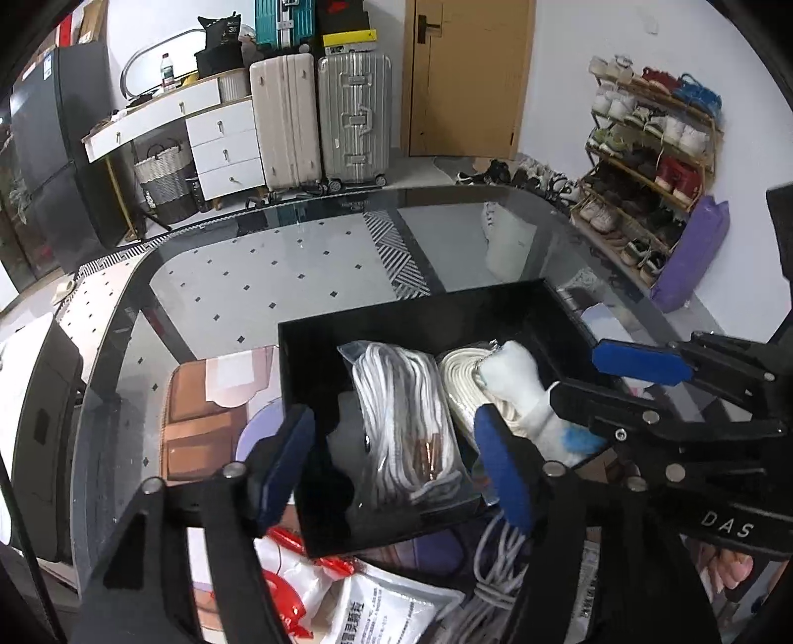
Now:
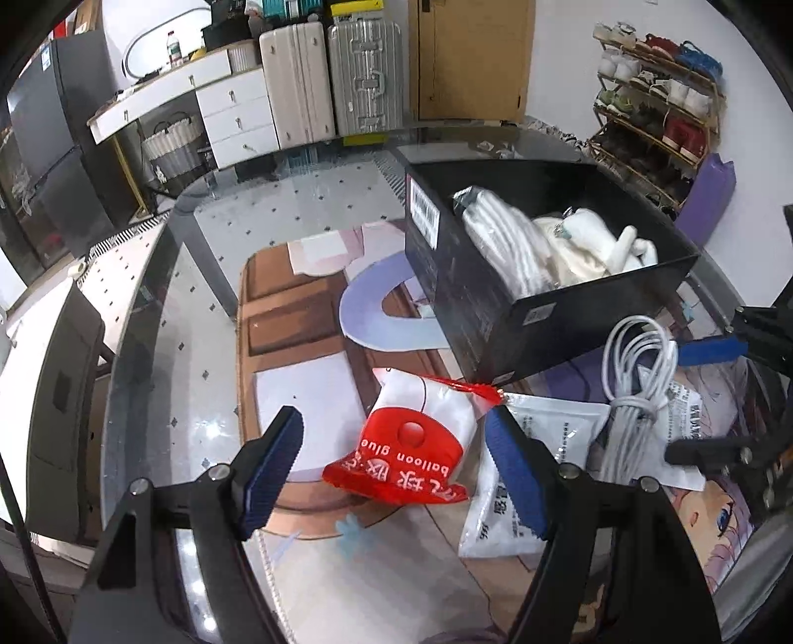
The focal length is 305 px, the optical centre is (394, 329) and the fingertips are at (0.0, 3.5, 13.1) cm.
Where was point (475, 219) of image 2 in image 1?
[359, 379]
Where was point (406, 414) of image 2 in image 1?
[266, 574]
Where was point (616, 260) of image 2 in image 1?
[534, 421]
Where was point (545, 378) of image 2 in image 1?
[417, 545]
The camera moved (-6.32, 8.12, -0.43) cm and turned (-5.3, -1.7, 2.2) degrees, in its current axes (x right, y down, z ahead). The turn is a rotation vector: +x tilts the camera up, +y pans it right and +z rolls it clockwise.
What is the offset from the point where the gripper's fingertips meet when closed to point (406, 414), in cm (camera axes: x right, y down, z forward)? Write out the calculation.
Match in image 1: (266, 574)
Lens distortion: too large to triangulate
Depth by eye ~ 12.5 cm
Right of the camera = (x - centre x) * depth / focal length = (406 - 394) * 12.5 / 305 = 0.5 cm
Down from the camera = (y - centre y) * depth / focal length = (414 - 329) * 12.5 / 305 = 3.5 cm
Offset = (right, down, depth) - fingertips = (0.5, 3.5, 12.5) - (0.0, 3.5, 13.1) = (0.5, 0.0, -0.6) cm
Would closing now pinch that exact spot? yes
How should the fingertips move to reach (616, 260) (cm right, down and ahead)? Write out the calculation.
Match in image 1: (534, 421)
Lens distortion: too large to triangulate
Depth by eye ~ 15.9 cm
Right of the camera ~ 14.8 cm
Down from the camera ~ -4.6 cm
Offset = (right, down, depth) - fingertips = (14.8, -4.6, 15.9) - (0.0, 3.5, 13.1) = (14.8, -8.1, 2.8) cm
Would closing now pinch that exact spot? no
